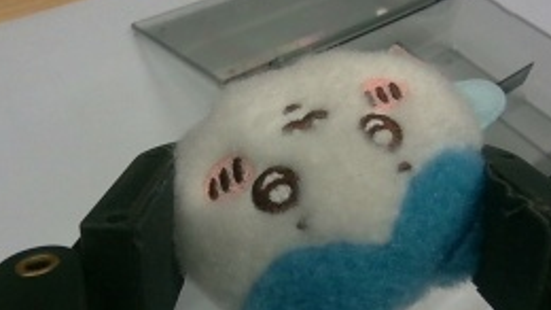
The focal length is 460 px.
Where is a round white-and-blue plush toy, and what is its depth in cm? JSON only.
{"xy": [331, 177], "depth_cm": 6.8}
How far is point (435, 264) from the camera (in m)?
0.076
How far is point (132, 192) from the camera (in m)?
0.079
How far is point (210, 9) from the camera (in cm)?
33.2
